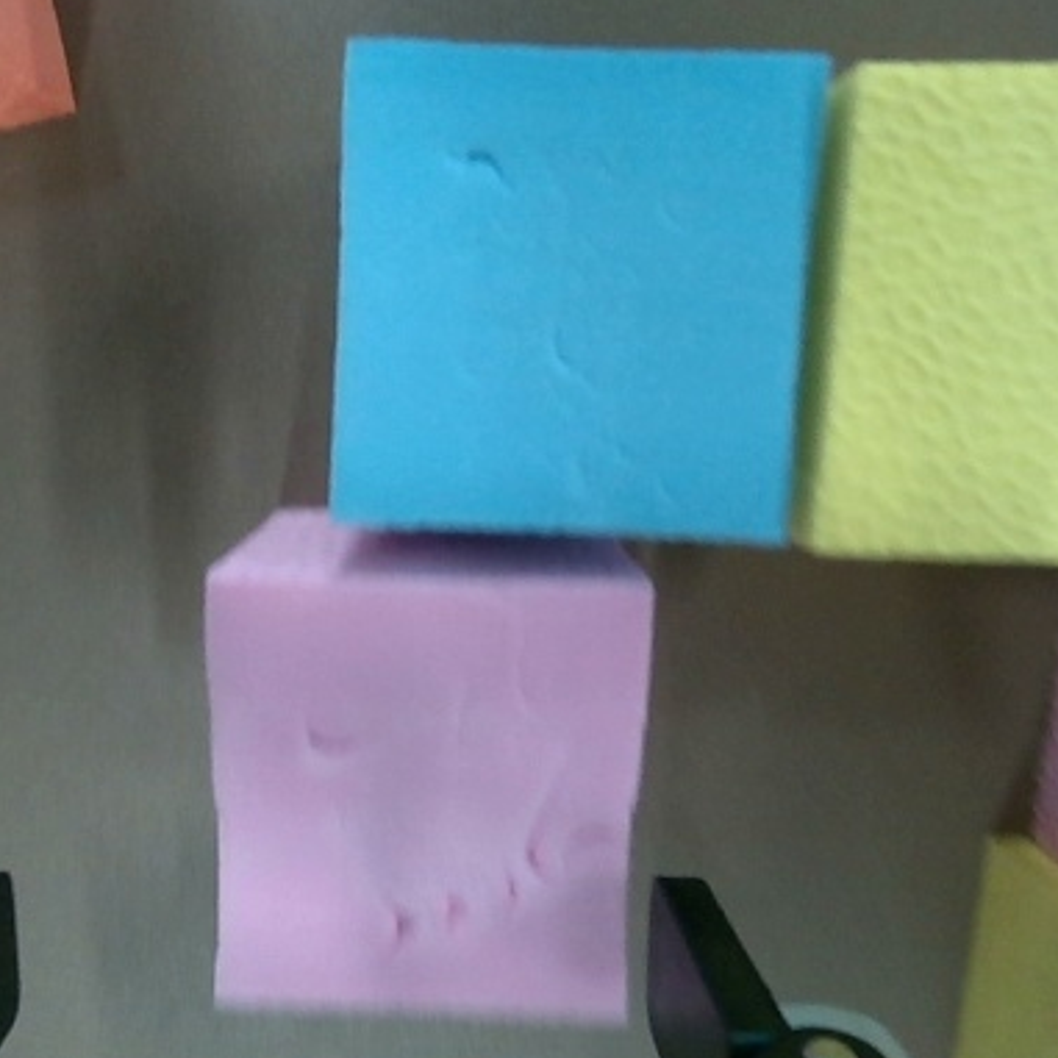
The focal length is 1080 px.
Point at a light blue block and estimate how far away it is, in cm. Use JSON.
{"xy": [578, 223], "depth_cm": 13.0}
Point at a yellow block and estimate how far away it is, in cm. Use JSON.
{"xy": [1042, 384], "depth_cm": 12.9}
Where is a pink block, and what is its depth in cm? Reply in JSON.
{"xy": [431, 695], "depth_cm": 14.2}
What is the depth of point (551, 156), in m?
0.129
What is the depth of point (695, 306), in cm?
13.1
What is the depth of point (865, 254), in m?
0.127
